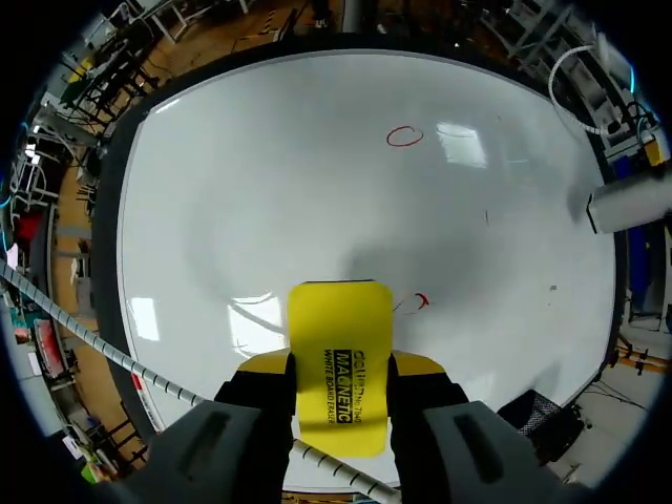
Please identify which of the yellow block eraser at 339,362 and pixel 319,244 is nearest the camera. the yellow block eraser at 339,362
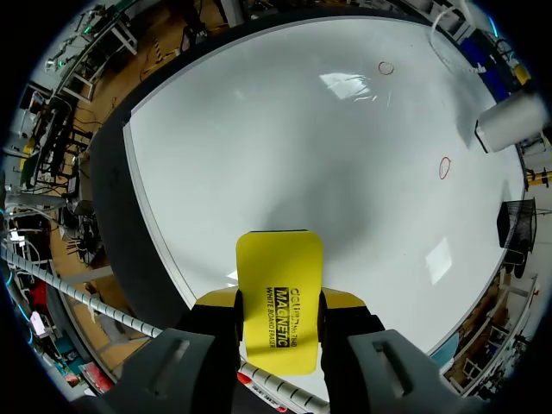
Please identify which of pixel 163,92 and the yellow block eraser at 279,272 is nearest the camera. the yellow block eraser at 279,272
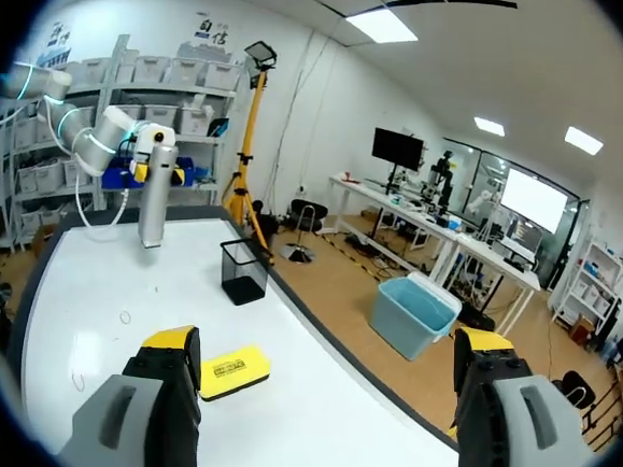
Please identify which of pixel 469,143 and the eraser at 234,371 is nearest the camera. the eraser at 234,371
